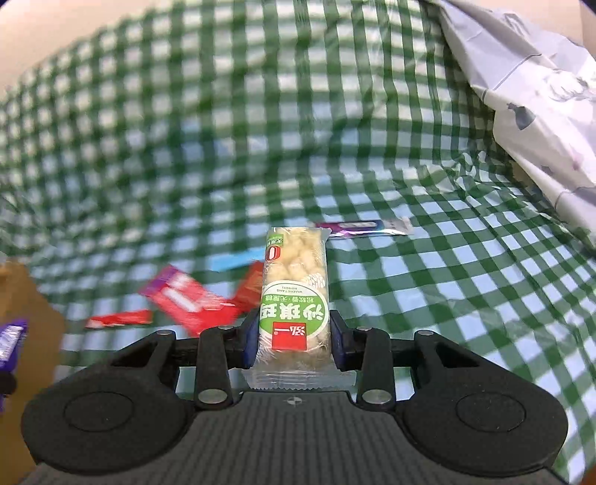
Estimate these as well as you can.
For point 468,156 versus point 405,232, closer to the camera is point 405,232.
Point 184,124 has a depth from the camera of 44.0 cm.
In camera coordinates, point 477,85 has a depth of 42.4 cm.
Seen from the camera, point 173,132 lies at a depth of 44.2 cm.
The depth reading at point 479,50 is 39.4 cm.
